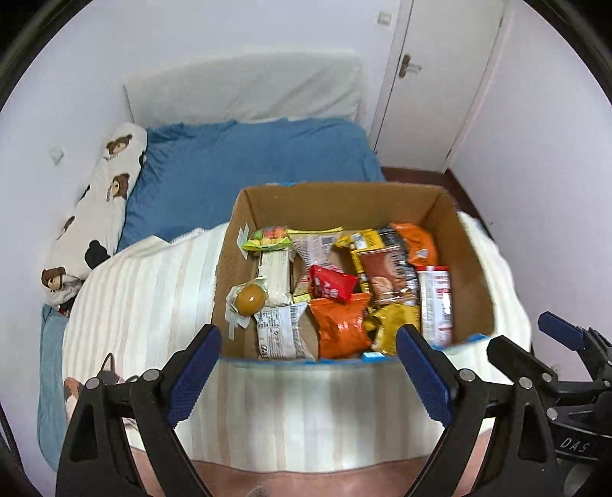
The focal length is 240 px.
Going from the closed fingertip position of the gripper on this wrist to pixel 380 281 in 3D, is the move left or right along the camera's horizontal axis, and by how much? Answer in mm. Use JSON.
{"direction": "right", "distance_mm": 107}

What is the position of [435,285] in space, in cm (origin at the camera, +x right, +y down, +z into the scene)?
(19.3, 4.3, 30.7)

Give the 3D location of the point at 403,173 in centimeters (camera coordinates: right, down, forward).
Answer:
(81.7, -66.3, 172.8)

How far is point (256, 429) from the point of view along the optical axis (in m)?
0.27

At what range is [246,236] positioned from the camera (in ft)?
1.21

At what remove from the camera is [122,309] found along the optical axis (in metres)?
0.33

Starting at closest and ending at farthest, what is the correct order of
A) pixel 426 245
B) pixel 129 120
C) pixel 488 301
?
pixel 488 301
pixel 426 245
pixel 129 120

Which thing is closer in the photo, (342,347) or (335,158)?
(342,347)

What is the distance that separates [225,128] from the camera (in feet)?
3.99

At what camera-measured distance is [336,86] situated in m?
1.17

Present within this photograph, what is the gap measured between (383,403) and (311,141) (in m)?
1.21

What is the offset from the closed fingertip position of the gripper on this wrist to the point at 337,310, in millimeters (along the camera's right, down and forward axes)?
(45, 35, 165)

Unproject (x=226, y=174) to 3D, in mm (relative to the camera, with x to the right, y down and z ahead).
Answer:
(-354, -379, 1029)

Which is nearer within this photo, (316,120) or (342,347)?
(342,347)

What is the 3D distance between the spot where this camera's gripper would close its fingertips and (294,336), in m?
0.17

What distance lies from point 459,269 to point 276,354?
278 millimetres

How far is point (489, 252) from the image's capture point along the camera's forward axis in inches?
15.94

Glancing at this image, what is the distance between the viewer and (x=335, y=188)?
34.1 cm

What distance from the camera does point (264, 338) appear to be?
0.939ft

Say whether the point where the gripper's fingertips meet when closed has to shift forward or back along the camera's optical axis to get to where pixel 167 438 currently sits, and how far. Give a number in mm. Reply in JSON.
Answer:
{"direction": "back", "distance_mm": 87}

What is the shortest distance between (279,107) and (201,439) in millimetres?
1547

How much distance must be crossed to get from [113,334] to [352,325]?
1.303ft

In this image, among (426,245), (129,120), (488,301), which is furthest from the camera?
(129,120)

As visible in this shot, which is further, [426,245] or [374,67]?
[374,67]

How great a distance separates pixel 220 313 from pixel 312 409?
0.591ft

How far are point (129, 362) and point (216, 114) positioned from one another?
1.42 meters

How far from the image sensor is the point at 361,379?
29.5 centimetres
